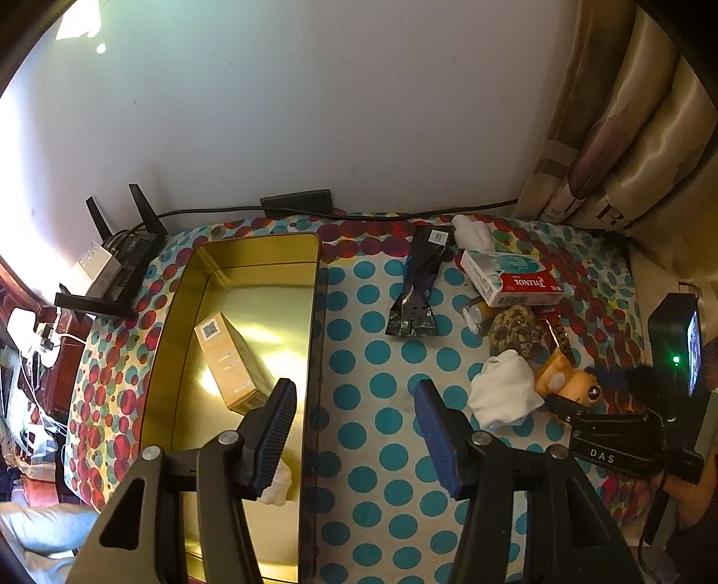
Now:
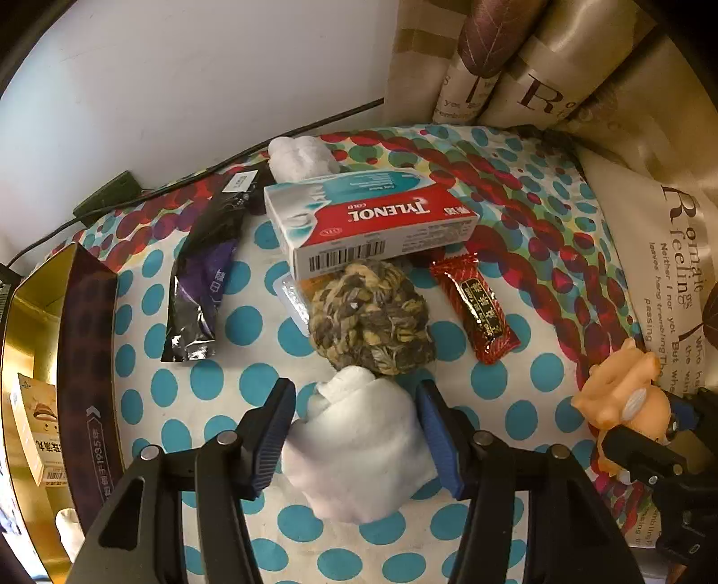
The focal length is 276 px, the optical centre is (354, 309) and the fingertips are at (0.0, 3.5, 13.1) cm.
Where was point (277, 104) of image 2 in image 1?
[453, 186]
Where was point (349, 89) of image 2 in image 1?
[495, 186]
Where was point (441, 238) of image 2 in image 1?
[547, 300]
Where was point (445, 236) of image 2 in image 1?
[549, 300]
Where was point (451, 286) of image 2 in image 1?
[546, 326]
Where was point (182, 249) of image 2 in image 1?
[408, 270]
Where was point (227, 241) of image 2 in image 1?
[434, 274]
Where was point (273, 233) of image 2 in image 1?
[455, 276]
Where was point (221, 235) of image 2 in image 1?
[432, 269]
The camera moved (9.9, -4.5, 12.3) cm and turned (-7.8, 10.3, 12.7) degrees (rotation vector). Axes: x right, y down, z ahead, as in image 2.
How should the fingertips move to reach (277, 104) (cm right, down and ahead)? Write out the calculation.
Same point in image 1: (453, 186)
Lens distortion: too large to triangulate
Depth by eye ≈ 18.7 cm
Right of the camera ≈ -6.8 cm
Down from the camera ≈ -18.1 cm
Offset = (right, down, depth) - fingertips = (-6.8, -18.1, 18.7) - (0.0, 3.5, 13.1) = (-6.8, -21.6, 5.6) cm
Between the fingers? no
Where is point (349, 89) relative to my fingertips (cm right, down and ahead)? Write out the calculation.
Same point in image 1: (495, 186)
Lens distortion: too large to triangulate
Depth by eye ≈ 18.9 cm
Right of the camera ≈ -0.5 cm
Down from the camera ≈ -19.7 cm
Offset = (right, down, depth) - fingertips = (-0.5, -19.7, 18.9) - (0.0, 3.5, 13.1) = (-0.5, -23.2, 5.8) cm
Between the fingers? no
